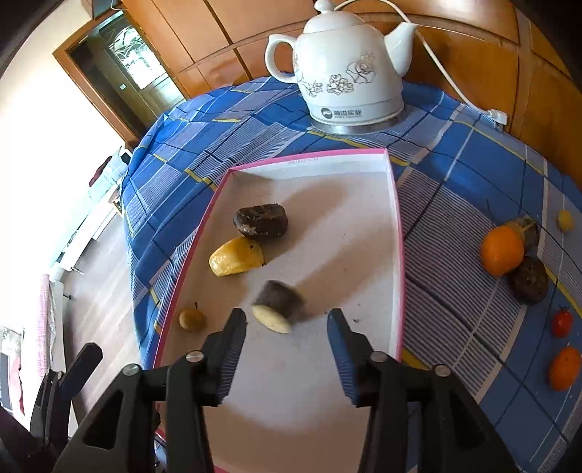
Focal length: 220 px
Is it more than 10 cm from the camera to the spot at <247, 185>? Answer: Yes
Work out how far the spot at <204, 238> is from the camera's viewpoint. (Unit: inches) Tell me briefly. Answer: Relative to the camera, the spot at <204, 238> sits at a depth of 8.9 in.
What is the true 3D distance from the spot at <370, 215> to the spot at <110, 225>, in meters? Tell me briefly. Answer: The spot at <370, 215> and the spot at <110, 225> sit about 2.491 m from each other.
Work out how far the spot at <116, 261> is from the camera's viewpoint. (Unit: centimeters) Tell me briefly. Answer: In camera coordinates, the spot at <116, 261> has a depth of 139.3 cm.
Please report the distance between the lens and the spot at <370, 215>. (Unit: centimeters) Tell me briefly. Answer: In camera coordinates, the spot at <370, 215> has a depth of 18.9 cm.
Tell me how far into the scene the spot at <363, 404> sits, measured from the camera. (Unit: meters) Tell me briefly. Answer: The z-distance from the camera to the spot at <363, 404> is 0.061 m.
